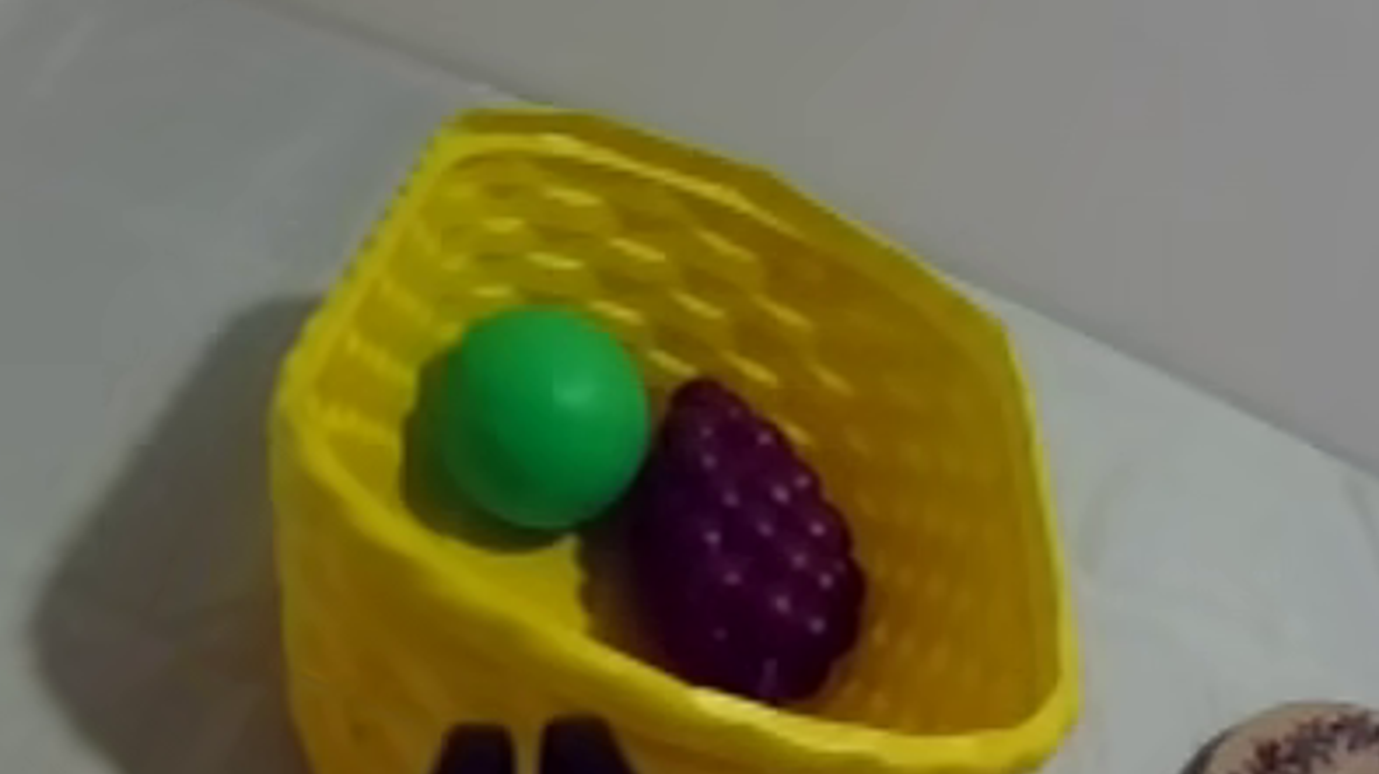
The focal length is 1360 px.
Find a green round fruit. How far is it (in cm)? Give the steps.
Location: (533, 411)
Opposite edges: (448, 507), (613, 341)
Apparent size = √((613 − 448)² + (507 − 341)²) = 234 px
True size ≈ 6.8 cm
Distance = focal length × true size / apparent size = 1360 × 6.8 / 234 = 39.5 cm
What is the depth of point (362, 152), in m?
0.584
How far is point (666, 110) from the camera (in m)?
0.664
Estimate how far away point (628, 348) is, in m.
0.433
